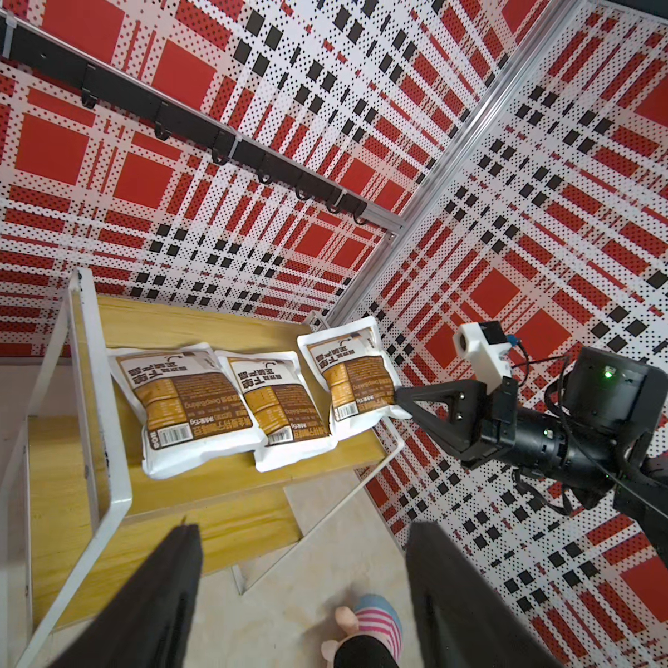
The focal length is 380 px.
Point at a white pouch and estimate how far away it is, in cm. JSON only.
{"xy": [195, 416], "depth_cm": 27.0}
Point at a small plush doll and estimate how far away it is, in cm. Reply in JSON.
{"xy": [366, 622], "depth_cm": 56.4}
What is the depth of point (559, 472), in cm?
34.6
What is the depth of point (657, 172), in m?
0.587
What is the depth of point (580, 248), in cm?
65.4
